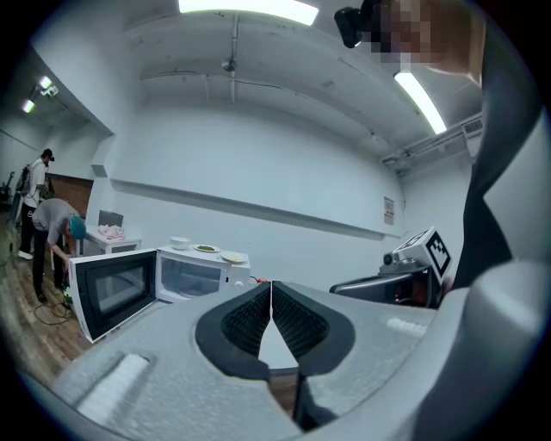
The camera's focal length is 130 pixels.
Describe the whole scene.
A gripper with dark, ridged fingers is in the foreground of a room with white walls and bright ceiling lights. A white microwave stands with its door open and dishes on top, and a dark appliance sits off to the right. Two people are at the left, one of them bending over.

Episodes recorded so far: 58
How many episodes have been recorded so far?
58 episodes

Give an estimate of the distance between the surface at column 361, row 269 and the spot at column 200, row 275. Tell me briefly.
Around 2.52 meters, point to point.

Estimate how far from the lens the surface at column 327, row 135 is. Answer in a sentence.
I'd say 1.97 meters.

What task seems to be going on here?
Using a microwave, perhaps to heat food

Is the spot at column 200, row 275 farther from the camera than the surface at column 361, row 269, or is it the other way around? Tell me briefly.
Probably the surface at column 361, row 269.

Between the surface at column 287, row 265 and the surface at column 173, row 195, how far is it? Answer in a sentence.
I'd say 1.85 meters.

